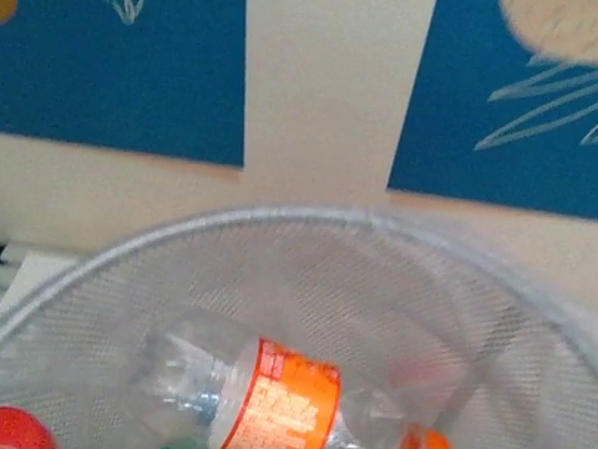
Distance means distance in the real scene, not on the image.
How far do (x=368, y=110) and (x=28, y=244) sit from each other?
15.06 inches

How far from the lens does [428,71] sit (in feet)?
1.376

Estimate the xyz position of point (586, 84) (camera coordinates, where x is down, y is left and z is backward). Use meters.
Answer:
(-0.099, -0.206, -0.410)

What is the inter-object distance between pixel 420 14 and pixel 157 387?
0.289 m

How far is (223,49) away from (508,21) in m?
0.197

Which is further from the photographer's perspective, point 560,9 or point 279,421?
point 560,9

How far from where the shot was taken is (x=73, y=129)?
0.498 metres

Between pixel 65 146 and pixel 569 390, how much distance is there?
17.41 inches

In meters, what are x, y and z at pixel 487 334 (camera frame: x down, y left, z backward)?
(0.051, -0.088, -0.264)

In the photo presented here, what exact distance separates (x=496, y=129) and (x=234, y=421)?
0.314 meters

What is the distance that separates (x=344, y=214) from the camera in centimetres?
26.9

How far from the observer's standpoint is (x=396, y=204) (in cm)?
51.6

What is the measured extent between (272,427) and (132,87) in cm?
31.3

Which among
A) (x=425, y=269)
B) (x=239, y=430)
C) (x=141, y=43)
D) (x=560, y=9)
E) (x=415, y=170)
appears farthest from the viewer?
(x=415, y=170)

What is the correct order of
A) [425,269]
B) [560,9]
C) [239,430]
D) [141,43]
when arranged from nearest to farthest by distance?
[239,430] → [425,269] → [560,9] → [141,43]

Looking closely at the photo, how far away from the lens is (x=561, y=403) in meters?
0.228

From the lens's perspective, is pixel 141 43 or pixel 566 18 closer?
pixel 566 18

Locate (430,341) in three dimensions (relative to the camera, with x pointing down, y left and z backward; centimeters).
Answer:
(6.0, -6.7, -28.9)

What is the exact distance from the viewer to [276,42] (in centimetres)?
41.9

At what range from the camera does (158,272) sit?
26.3cm

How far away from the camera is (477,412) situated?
276 mm

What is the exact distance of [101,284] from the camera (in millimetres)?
248

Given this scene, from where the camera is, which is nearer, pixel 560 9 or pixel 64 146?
pixel 560 9
